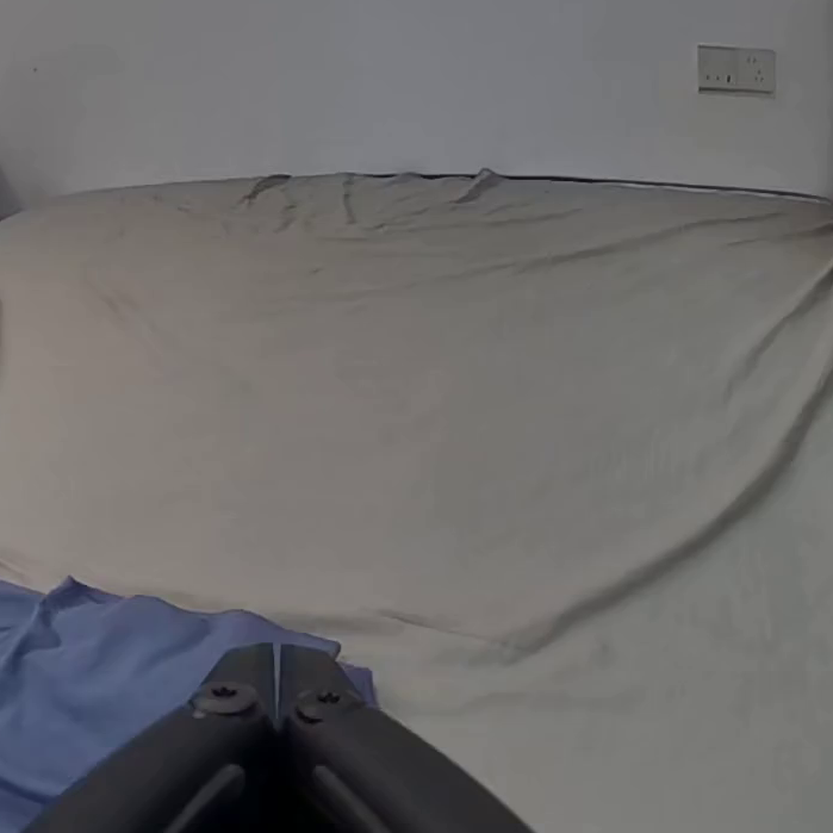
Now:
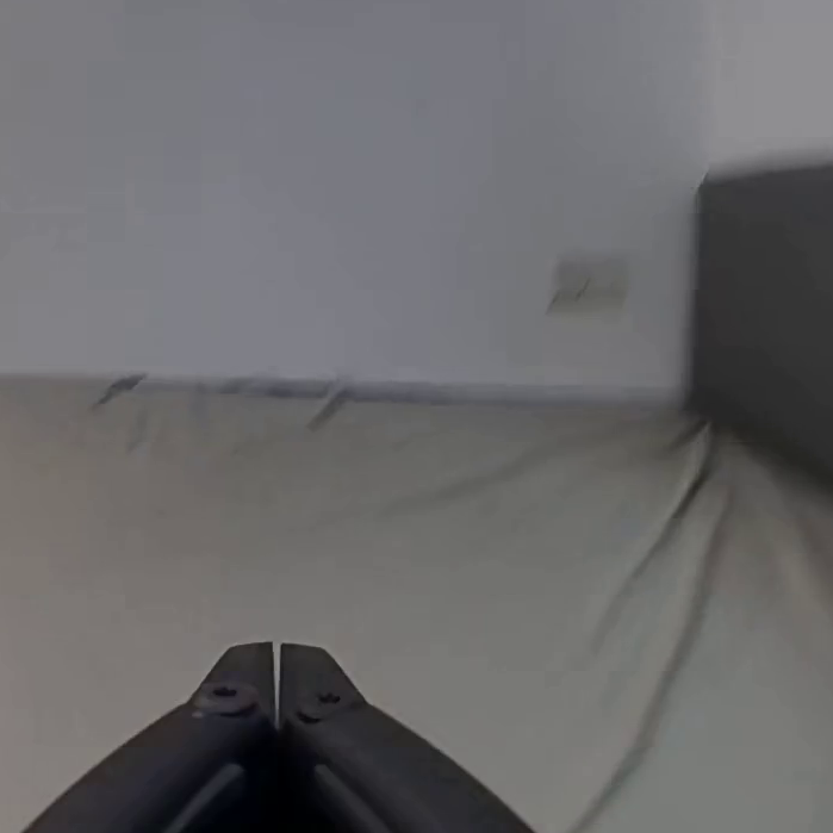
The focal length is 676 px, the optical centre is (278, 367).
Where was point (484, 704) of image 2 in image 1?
[614, 431]
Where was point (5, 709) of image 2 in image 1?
[145, 430]
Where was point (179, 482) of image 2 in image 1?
[324, 255]
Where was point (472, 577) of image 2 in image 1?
[611, 328]
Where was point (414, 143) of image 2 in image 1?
out of view
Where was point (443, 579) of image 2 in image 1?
[582, 329]
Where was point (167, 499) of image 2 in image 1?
[312, 268]
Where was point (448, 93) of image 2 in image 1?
out of view
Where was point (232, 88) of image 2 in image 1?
out of view
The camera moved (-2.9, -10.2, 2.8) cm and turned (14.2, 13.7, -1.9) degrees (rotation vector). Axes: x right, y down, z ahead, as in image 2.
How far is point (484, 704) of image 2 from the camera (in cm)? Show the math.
Match in image 1: (614, 431)
Lens distortion: too large to triangulate
Depth by eye ≈ 54.9 cm
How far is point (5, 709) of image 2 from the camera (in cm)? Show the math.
Match in image 1: (145, 430)
Lens distortion: too large to triangulate
Depth by eye ≈ 51.0 cm
